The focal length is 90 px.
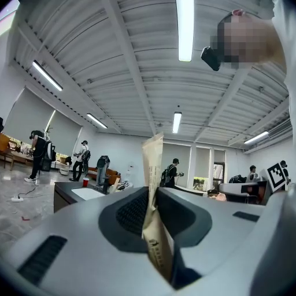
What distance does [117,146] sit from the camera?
4606 millimetres

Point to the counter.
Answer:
[70,189]

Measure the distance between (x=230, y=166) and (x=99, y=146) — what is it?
7.294m

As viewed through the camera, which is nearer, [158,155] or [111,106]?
[158,155]

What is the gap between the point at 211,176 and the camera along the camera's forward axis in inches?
136.29

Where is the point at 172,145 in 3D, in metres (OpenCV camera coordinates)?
(1.198, -0.129, 4.240)

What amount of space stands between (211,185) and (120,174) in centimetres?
443.1

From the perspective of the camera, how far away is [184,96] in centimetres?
178.9

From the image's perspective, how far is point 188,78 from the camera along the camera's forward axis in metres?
1.322

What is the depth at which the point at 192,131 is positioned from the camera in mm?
3398

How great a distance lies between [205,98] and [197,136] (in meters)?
2.013

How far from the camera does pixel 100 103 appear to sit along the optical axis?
8.620 feet

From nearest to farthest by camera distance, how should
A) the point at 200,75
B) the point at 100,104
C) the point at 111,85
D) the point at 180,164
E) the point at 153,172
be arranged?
the point at 153,172, the point at 200,75, the point at 111,85, the point at 100,104, the point at 180,164

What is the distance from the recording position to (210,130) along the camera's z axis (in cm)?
291.6

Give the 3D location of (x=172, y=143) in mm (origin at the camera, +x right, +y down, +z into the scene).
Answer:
(1231, -247, 4246)

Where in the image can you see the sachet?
(153, 190)

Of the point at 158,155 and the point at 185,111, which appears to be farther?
the point at 185,111

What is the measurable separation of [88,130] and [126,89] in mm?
3854

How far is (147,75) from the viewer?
1.491m
